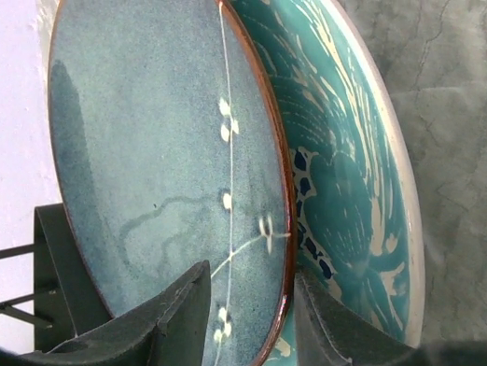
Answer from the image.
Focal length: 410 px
Prompt: To slide the teal-patterned plate at pixel (x=358, y=213) to the horizontal centre of the photo, which way should it move, left or right?
Response: left

Prompt: Would lifting the teal-patterned plate at pixel (x=358, y=213) straight up in the picture leave it on the left side of the image?
Response: no

